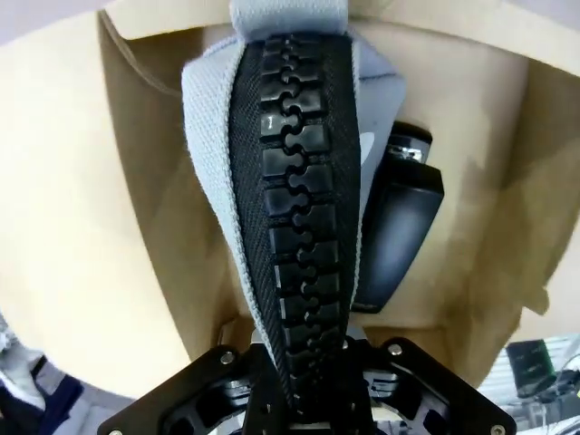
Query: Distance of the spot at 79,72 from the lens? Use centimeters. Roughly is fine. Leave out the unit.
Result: 9
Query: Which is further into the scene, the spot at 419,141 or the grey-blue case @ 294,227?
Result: spot at 419,141
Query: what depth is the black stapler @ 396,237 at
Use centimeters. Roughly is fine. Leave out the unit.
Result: 15
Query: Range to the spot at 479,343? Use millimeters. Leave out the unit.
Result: 193
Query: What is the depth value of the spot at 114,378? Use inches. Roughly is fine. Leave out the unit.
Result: 8
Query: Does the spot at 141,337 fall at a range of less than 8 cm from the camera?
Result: no
